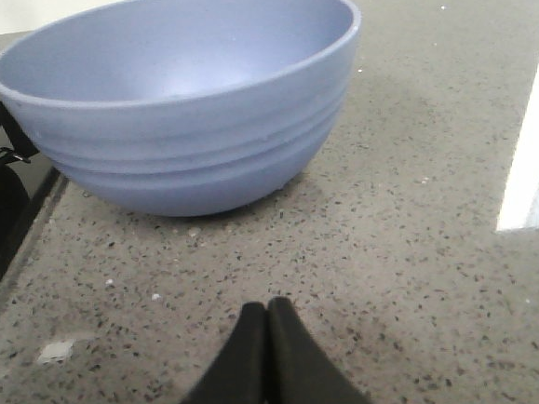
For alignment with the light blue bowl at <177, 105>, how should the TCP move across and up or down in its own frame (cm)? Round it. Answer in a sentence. It's 3 centimetres left and 5 centimetres up in the gripper's frame.
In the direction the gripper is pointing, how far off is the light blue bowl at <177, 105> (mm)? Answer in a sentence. The approach depth from the fingertips to the light blue bowl at <177, 105> is about 37 millimetres.
